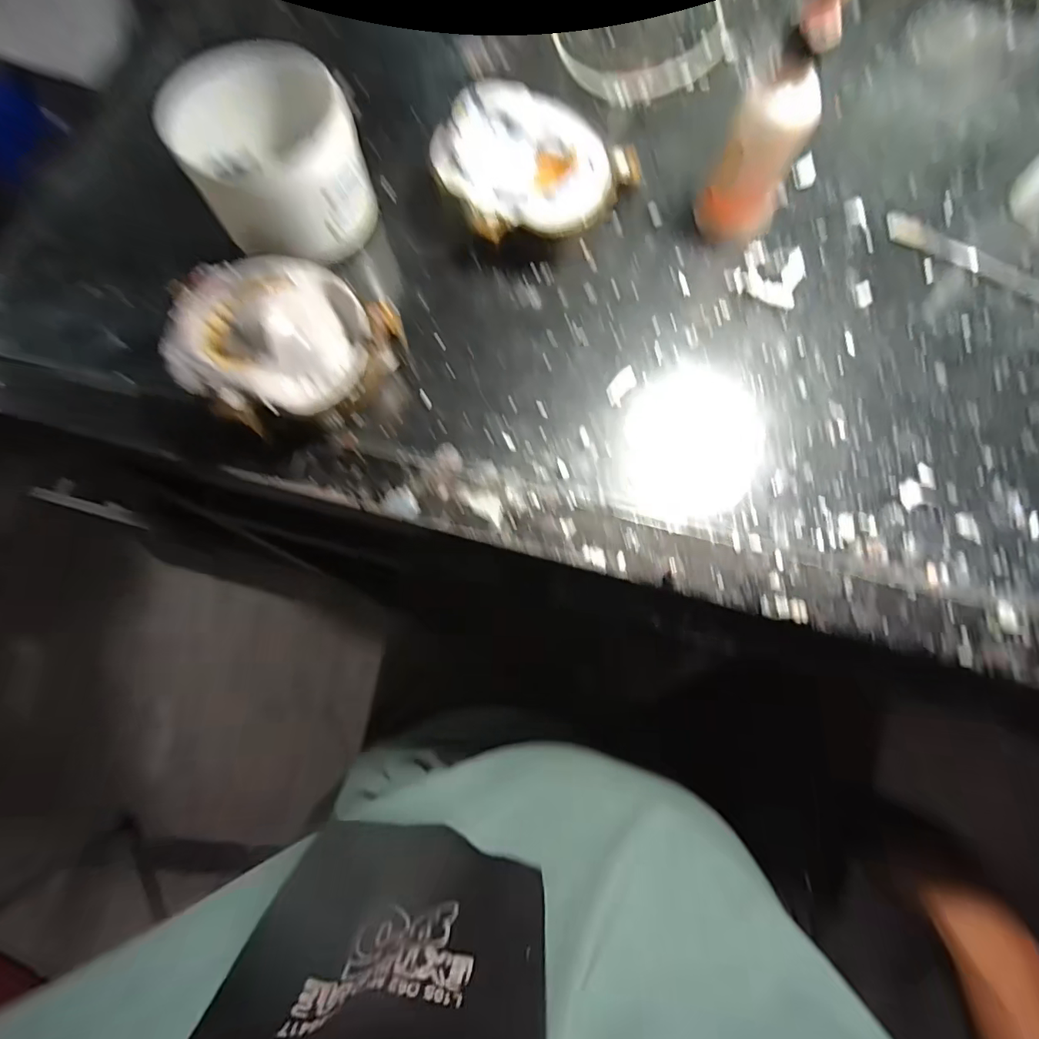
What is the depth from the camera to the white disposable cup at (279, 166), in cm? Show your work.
Opposite edges: (206, 51), (351, 256)
Real size across the view ~ 14.2 cm
Size in pixels = sqrt((351 - 206)**2 + (256 - 51)**2) = 251 px
Focal length ~ 500 px
Distance from the camera = focal length * real size / size in pixels = 500 * 14.2 / 251 = 28.3 cm
